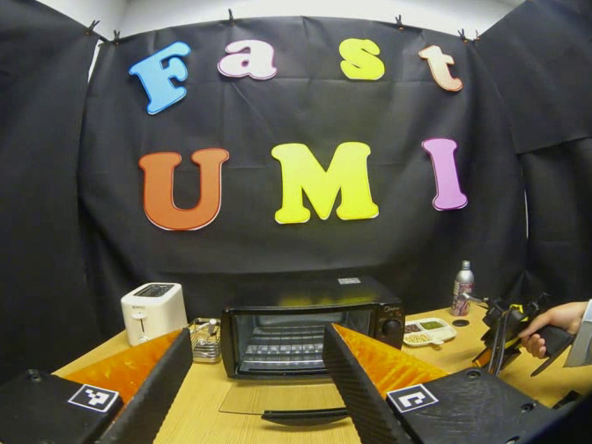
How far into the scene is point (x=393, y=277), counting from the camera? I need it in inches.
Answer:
36.6 in.
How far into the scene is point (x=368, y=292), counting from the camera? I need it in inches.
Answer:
21.8 in.
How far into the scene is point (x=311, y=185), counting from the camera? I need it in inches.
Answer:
37.1 in.
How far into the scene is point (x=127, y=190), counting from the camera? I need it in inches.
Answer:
33.5 in.
